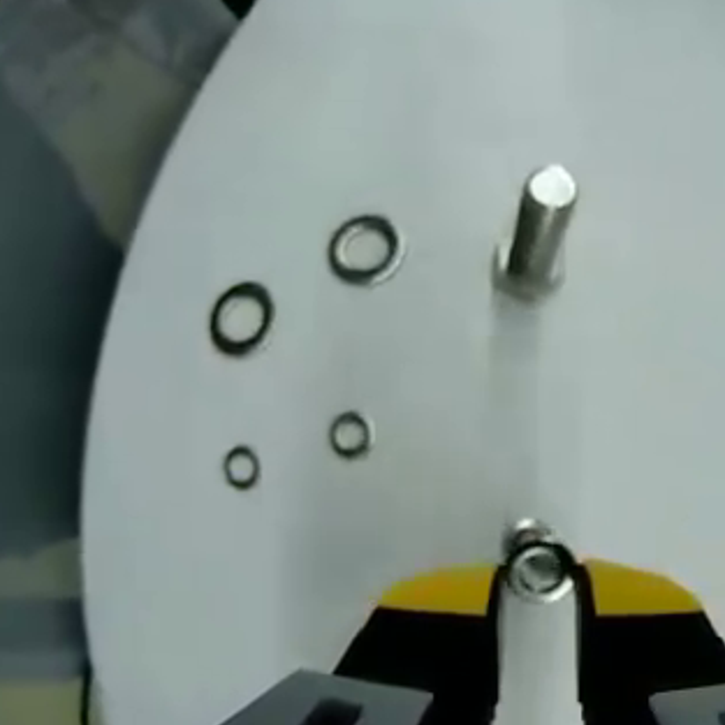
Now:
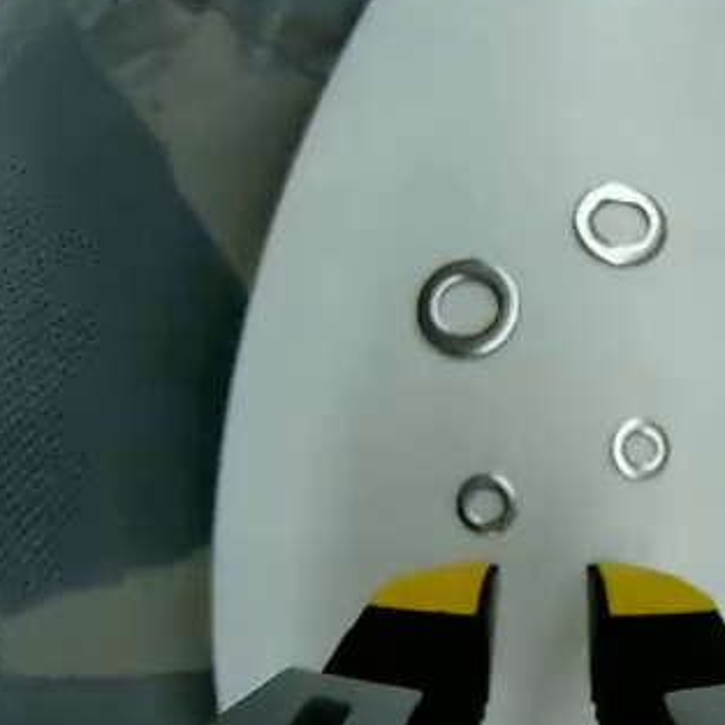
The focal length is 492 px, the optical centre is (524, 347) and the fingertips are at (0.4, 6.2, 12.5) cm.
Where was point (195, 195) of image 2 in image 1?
[95, 197]
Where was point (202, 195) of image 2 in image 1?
[101, 196]
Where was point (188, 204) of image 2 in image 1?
[89, 205]
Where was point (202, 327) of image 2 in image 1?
[84, 322]
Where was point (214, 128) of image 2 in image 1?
[116, 140]
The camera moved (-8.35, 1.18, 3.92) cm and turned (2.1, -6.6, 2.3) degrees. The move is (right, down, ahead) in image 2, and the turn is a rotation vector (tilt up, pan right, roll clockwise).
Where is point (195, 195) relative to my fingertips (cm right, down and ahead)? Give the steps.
Same point in image 1: (95, 197)
Lens distortion: too large to triangulate
Estimated depth ≈ 17.4 cm
Right of the camera ≈ -14.5 cm
Down from the camera ≈ -6.7 cm
Offset = (right, down, depth) − fingertips = (-14.5, -6.7, 17.4) − (0.4, 6.2, 12.5) = (-14.9, -12.9, 4.9) cm
Would the fingertips close on that exact spot? no
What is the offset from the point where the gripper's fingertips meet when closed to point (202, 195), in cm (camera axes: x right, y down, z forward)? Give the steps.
Same point in image 1: (101, 196)
Lens distortion: too large to triangulate
Estimated depth ≈ 17.6 cm
Right of the camera ≈ -14.2 cm
Down from the camera ≈ -6.7 cm
Offset = (right, down, depth) − fingertips = (-14.2, -6.7, 17.6) − (0.4, 6.2, 12.5) = (-14.6, -12.9, 5.1) cm
Would the fingertips close on that exact spot? no
